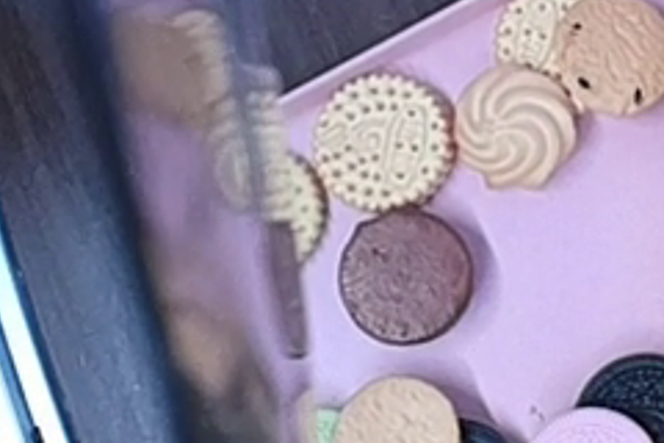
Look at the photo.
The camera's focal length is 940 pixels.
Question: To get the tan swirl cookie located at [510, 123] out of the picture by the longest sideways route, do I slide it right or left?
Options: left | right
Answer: left

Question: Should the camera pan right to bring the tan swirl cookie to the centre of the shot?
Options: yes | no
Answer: yes

